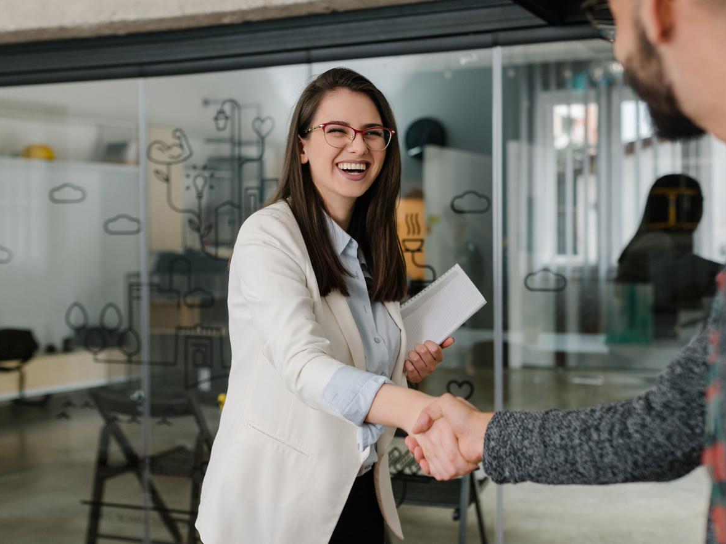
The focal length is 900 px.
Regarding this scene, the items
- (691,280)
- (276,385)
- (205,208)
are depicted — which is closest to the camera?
(276,385)

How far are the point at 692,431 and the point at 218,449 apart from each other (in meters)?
1.00

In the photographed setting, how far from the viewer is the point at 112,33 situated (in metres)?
3.39

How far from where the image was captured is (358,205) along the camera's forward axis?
200cm

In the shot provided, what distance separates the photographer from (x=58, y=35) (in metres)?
3.44

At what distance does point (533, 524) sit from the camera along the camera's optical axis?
10.2ft

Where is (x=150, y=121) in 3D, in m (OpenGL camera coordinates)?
(-0.82, 0.59, -3.50)

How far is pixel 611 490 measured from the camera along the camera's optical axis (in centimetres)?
306

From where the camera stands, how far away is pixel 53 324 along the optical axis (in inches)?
148

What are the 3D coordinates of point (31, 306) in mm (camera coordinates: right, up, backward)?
(-1386, -144, -3771)

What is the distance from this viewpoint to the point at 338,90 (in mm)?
1881

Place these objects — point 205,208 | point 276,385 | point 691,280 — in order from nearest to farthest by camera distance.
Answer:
1. point 276,385
2. point 691,280
3. point 205,208

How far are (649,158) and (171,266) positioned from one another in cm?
181

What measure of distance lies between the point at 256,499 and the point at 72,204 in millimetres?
2243

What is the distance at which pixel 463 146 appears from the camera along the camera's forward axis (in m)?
3.07

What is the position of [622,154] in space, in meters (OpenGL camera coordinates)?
(0.85, 0.38, -2.94)

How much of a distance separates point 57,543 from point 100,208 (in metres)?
1.42

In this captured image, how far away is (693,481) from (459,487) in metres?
0.79

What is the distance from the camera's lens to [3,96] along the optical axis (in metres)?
3.75

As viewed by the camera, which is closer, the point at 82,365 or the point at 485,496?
the point at 485,496

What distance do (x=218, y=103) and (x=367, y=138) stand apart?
5.41ft

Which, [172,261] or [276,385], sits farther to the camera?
[172,261]

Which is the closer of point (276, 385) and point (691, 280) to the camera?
point (276, 385)
